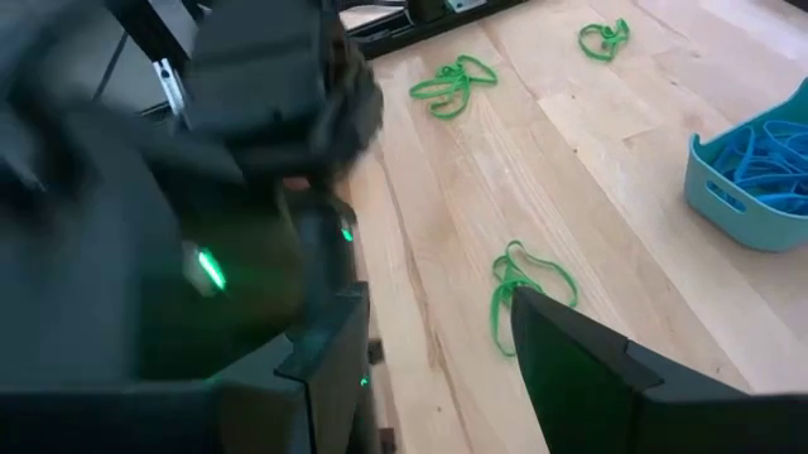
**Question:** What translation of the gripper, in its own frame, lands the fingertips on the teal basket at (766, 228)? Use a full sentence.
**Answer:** The fingertips will meet the teal basket at (766, 228) after a gripper-frame move of 0.243 metres right, 0.044 metres down and 0.171 metres forward.

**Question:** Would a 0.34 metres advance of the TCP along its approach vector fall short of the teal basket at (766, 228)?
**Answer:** nope

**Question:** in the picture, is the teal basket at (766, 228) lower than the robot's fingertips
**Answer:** Nope.

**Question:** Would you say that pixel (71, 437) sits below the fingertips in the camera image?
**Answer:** Yep.

